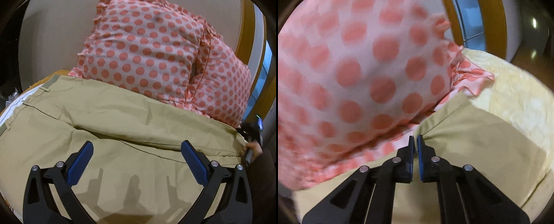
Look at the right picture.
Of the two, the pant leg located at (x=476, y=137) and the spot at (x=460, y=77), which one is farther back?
spot at (x=460, y=77)
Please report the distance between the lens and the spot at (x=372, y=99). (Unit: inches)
4
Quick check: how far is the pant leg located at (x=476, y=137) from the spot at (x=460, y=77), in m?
0.10
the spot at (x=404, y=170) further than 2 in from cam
yes
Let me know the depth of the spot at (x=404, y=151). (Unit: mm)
96
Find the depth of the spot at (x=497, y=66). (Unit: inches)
6
